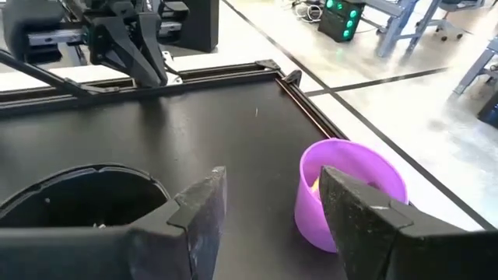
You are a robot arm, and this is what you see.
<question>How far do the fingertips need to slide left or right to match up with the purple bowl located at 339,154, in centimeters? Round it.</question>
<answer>14 to the right</answer>
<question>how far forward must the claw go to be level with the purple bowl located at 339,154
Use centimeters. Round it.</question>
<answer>28</answer>
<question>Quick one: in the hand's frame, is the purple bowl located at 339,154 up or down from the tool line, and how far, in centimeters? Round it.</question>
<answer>11 down</answer>
